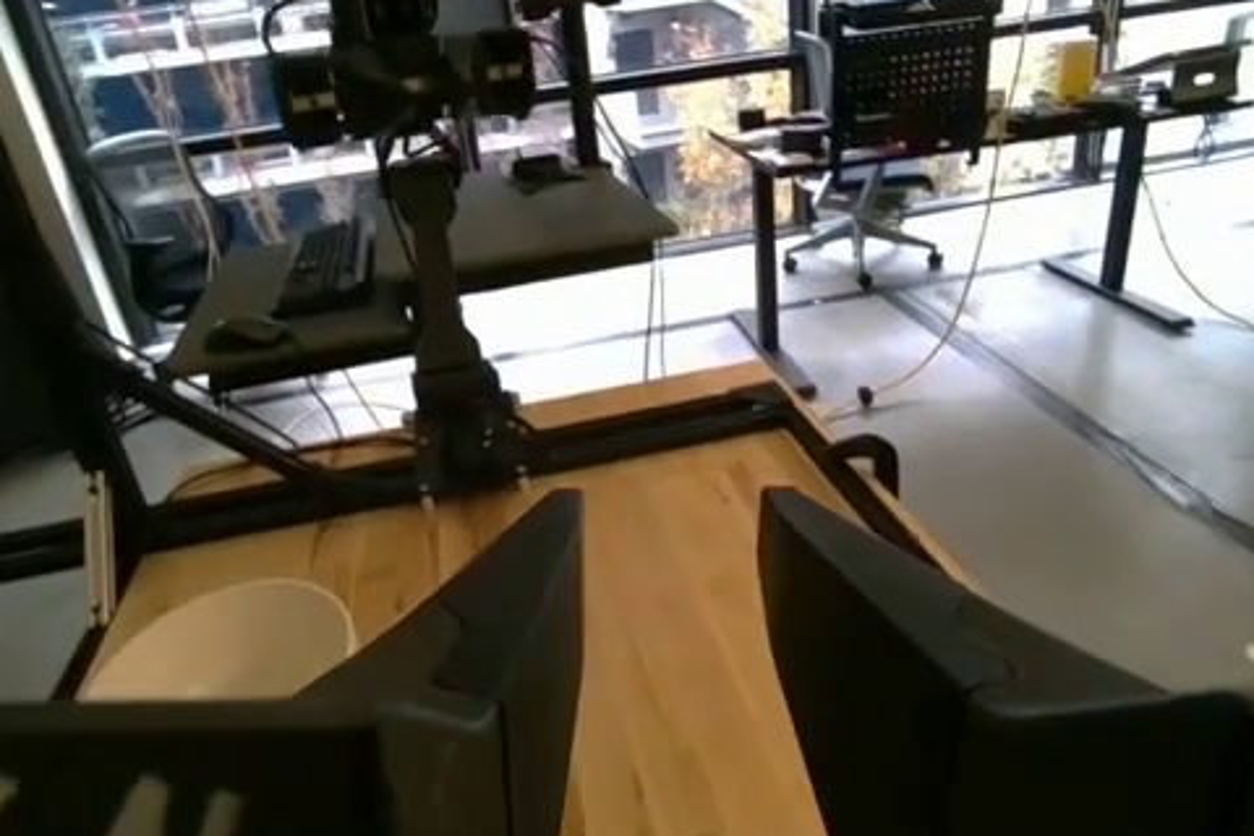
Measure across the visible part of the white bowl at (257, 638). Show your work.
Real size ≈ 13.5 cm
Edges: (134, 640), (353, 640)
Size in the image = 353 - 134 = 219 px
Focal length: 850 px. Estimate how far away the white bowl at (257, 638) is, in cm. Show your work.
Distance = focal length * real size / size in the image = 850 * 13.5 / 219 = 52.4 cm
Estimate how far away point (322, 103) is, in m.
0.591
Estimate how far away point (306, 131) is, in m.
0.594
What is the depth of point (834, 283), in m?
3.761
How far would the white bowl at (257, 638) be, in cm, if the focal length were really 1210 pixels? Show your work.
Distance = focal length * real size / size in the image = 1210 * 13.5 / 219 = 74.6 cm
